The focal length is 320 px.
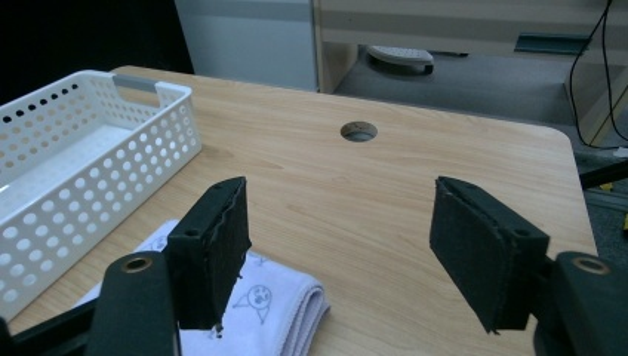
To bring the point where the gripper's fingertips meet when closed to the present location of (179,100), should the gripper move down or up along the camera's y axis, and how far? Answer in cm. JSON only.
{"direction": "up", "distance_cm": 9.6}

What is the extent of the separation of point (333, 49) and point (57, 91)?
1343mm

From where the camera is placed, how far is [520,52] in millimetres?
1147

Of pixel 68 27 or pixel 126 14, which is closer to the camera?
pixel 68 27

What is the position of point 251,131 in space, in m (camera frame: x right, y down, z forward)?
(-0.085, -0.066, 0.446)

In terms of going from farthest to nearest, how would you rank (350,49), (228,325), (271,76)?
(350,49) > (271,76) > (228,325)

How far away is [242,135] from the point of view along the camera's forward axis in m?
0.44

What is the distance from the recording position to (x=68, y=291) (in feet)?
0.91

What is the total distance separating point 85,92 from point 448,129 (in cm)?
50.1

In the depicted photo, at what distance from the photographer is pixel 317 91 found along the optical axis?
158.6 centimetres

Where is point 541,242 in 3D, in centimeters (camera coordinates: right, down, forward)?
(4.7, 1.3, 6.5)

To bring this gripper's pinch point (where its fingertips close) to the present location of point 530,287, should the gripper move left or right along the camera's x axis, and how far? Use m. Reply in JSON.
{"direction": "right", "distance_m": 0.037}

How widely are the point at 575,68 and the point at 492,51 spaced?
0.59 meters

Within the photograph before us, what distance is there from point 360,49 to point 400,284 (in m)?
1.98

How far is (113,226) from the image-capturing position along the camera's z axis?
324 millimetres

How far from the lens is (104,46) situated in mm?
1250

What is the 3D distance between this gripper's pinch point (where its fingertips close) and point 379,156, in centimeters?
28.4

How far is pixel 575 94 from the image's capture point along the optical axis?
1412 mm

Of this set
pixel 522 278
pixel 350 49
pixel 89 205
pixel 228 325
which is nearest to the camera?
pixel 522 278

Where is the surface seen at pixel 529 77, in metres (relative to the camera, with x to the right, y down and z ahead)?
(1.122, -0.521, 1.648)

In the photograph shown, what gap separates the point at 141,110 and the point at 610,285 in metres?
0.48

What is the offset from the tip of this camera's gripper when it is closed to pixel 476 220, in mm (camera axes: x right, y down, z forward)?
(30, 2, -35)

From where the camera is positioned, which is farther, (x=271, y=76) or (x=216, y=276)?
(x=271, y=76)

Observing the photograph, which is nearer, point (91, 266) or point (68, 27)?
point (91, 266)

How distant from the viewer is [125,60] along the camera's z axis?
1.33 metres

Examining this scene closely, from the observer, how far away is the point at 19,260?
25.3 centimetres

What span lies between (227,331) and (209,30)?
158.5cm
